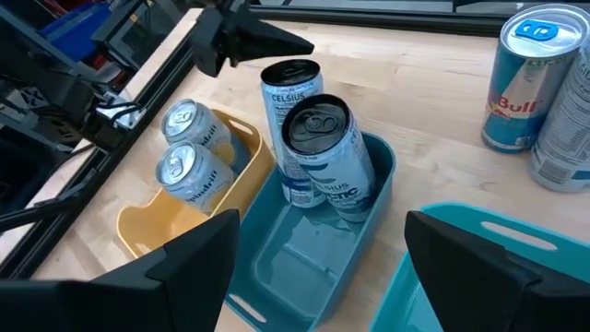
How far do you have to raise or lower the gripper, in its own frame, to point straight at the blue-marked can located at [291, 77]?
Up 38 millimetres

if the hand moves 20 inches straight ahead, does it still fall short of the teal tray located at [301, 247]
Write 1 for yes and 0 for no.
0

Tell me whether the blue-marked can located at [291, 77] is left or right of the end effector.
Left

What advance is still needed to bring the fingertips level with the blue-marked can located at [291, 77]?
Approx. 175 millimetres

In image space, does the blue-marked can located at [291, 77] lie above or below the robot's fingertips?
Above

